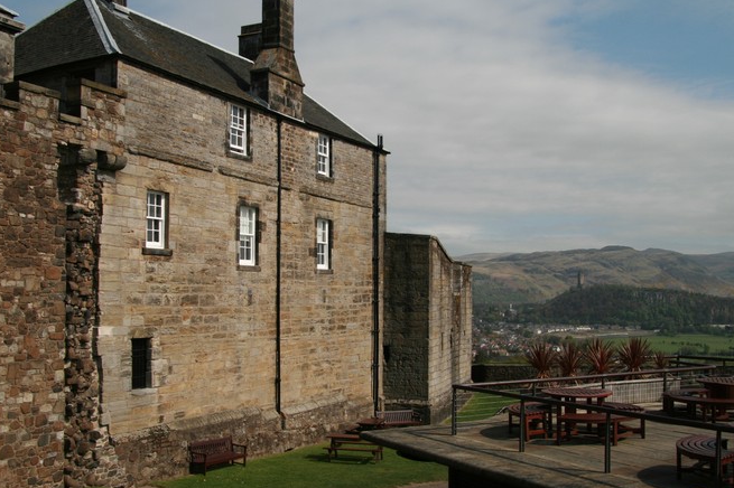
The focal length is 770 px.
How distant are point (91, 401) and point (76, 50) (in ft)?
27.4

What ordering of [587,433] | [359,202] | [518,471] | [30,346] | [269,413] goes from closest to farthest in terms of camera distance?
[518,471]
[587,433]
[30,346]
[269,413]
[359,202]

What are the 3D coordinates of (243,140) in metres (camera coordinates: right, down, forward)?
(-3.54, -2.98, 22.10)

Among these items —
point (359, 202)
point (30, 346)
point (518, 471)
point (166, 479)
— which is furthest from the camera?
point (359, 202)

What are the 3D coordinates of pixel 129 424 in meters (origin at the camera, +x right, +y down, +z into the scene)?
(-5.45, 4.15, 17.60)

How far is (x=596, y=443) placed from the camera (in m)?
11.3

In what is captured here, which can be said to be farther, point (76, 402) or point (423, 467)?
point (423, 467)

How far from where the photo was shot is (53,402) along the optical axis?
15794 mm

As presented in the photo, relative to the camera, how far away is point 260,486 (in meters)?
18.5

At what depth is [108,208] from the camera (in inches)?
676

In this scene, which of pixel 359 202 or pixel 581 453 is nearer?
pixel 581 453

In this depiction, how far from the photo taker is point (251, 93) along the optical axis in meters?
23.4

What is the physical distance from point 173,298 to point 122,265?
1.92 meters

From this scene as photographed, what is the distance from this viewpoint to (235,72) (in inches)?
960

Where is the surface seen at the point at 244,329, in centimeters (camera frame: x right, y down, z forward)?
(-346, 242, 2179)

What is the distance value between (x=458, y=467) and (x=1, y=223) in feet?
33.1

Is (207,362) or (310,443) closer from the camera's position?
(207,362)

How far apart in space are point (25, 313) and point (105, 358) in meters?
2.32

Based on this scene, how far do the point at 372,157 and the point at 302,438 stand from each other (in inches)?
417

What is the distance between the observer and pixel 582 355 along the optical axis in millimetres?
28614

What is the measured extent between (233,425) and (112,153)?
826cm

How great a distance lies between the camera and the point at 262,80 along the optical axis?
923 inches

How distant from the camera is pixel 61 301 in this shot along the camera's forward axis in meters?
16.0
